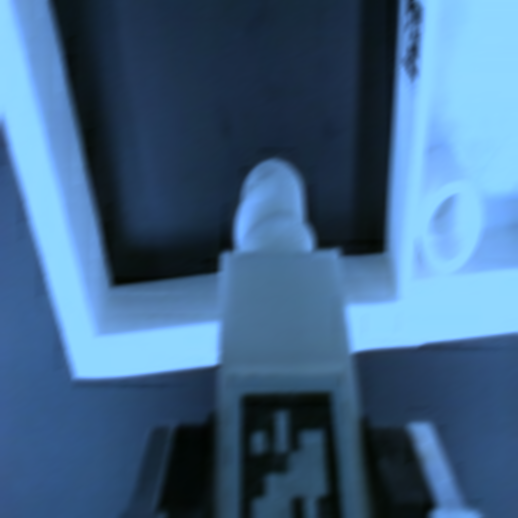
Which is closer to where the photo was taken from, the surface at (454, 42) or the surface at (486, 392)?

The surface at (454, 42) is closest.

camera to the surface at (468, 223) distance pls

20.8 cm.

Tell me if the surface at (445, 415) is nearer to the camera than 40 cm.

Yes

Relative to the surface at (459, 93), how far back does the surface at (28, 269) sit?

About 4.0 cm.

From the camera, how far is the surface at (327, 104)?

About 21.2 cm from the camera.

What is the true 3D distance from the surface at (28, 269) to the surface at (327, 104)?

It comes to 20.6 cm.

